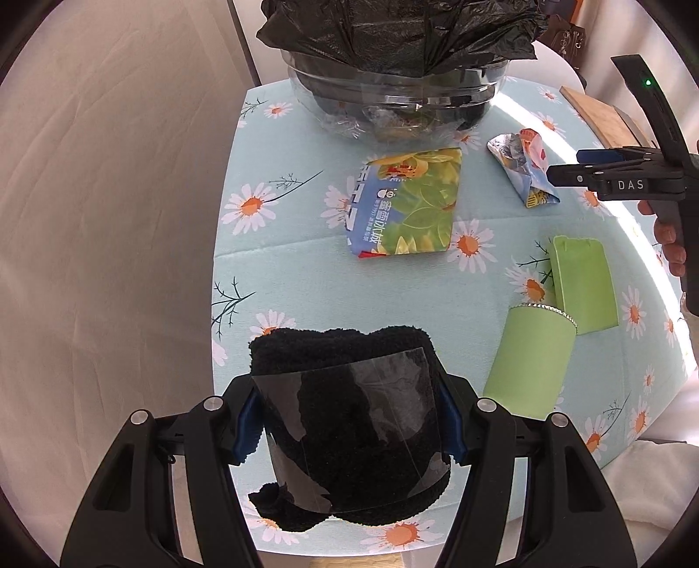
- Work out how far the spot at [359, 116] is from the camera's viewpoint.
(1) 73.8 centimeters (2) 39.2 centimeters (3) 11.1 centimeters (4) 20.8 centimeters
- 4
- Tell me how far into the scene the spot at [320, 233] sits, measured from the camera.
(1) 22.9 centimeters (2) 45.9 centimeters (3) 91.7 centimeters
- 1
- Not the pixel distance, the real one: how far is the spot at [574, 278] from the spot at [329, 500]?
(1) 23.9 centimeters (2) 38.3 centimeters
- 1
- In terms of depth, which comes first from the camera: the spot at [335, 141] or the spot at [329, 500]?
(1) the spot at [335, 141] (2) the spot at [329, 500]
- 2
